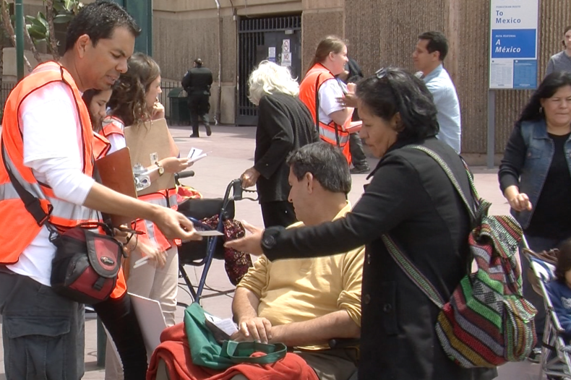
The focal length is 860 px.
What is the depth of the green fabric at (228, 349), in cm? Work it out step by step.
Opposite edges: (184, 311), (282, 358)
Physical span: about 39.5 cm
Span in pixels = sqrt((282 - 184)^2 + (358 - 311)^2) = 109 px
Depth = focal length * physical span / span in pixels = 860 * 39.5 / 109 = 311.7 cm
